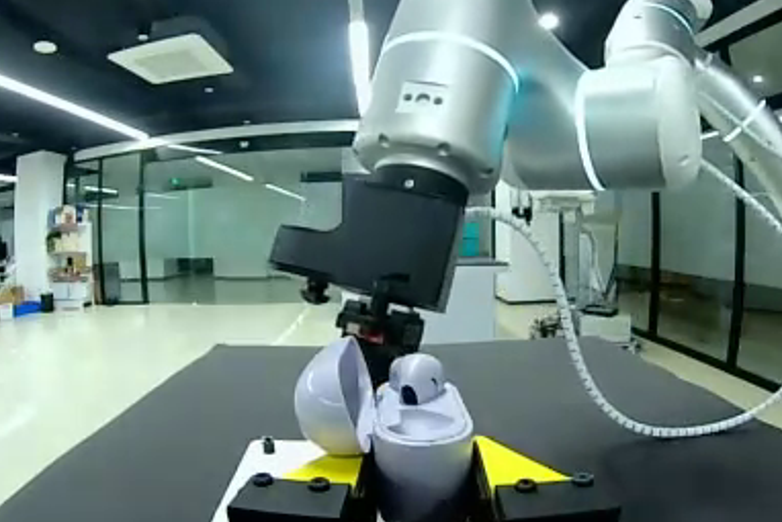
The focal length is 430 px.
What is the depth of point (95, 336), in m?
3.104
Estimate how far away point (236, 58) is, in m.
3.428
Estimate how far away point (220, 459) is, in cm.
30.4
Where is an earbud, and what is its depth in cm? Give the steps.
Location: (418, 373)
Edges: (389, 378), (445, 378)
Size in pixels = 445 - 389 = 56 px
Physical size ≈ 1.6 cm
Distance = focal length · physical size / size in pixels = 430 · 1.6 / 56 = 12.3 cm
